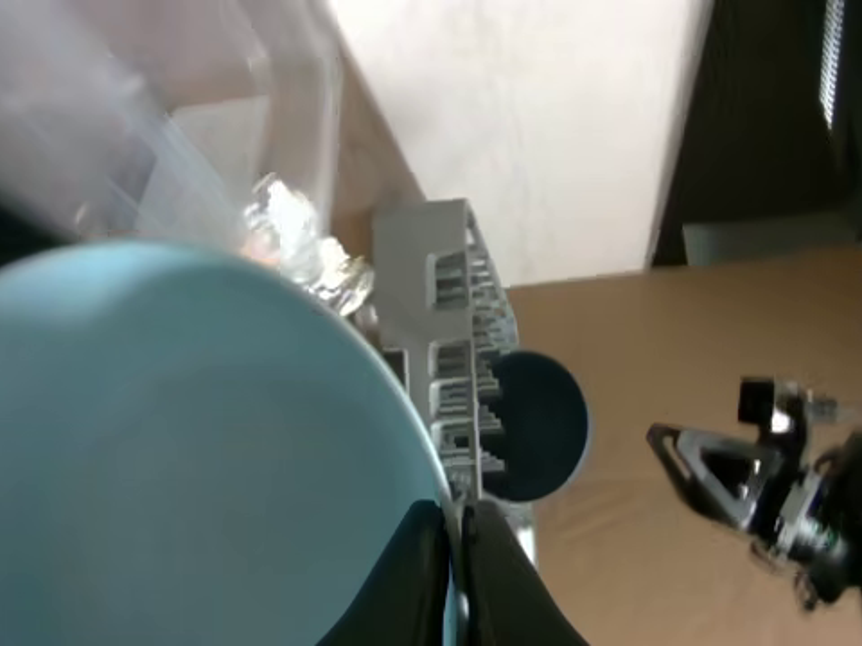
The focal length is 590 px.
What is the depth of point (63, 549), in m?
0.132
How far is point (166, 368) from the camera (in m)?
0.137
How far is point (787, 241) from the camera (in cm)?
116.4
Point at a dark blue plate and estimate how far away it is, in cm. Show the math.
Pixel: (541, 427)
Edges: (535, 354), (535, 499)
Apparent size = 499 - 354 = 145 px
True size ≈ 19.1 cm
Distance from the camera = focal length · true size / apparent size = 590 · 19.1 / 145 = 77.7 cm
